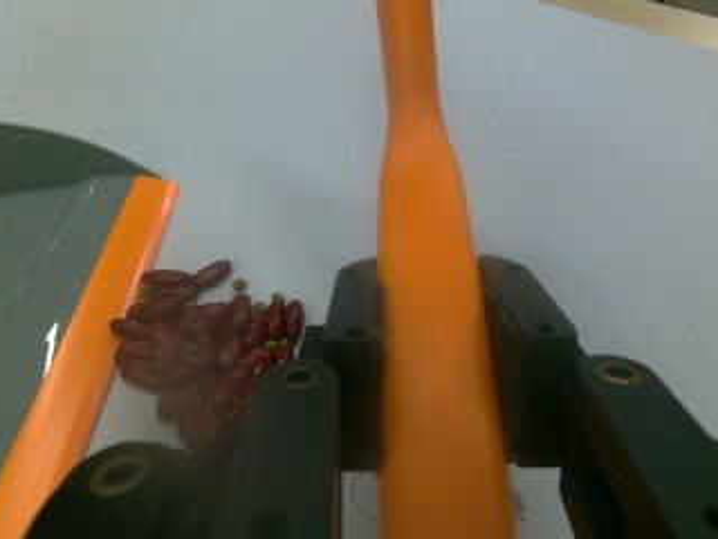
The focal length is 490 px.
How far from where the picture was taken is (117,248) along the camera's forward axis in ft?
0.633

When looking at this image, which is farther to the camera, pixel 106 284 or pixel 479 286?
pixel 106 284

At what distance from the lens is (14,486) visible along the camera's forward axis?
140 millimetres

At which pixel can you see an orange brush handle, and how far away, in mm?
(427, 337), 88 mm

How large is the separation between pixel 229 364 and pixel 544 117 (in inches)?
7.60

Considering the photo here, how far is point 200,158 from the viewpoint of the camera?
0.227m

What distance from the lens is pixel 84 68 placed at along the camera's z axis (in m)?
0.275

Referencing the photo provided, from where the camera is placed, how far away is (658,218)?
0.656 ft

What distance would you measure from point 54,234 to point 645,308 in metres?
0.229

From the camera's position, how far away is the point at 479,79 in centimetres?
26.5

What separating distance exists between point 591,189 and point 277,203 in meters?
0.138

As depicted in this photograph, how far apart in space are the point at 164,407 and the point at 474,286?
0.106 meters

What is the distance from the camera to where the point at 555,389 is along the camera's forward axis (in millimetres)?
75

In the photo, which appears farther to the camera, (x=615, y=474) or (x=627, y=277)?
(x=627, y=277)

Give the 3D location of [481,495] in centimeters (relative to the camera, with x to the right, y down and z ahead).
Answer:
(1.8, 3.3, 7.0)

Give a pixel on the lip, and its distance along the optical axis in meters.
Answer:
[79,371], 0.161 meters

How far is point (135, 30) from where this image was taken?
0.302 metres

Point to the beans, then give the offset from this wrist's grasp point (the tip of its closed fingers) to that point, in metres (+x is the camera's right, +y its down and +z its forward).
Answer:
(207, 337), offset (-0.065, 0.017, 0.054)

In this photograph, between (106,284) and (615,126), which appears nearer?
(106,284)

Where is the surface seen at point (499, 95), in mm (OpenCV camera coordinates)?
(75, -93, 256)
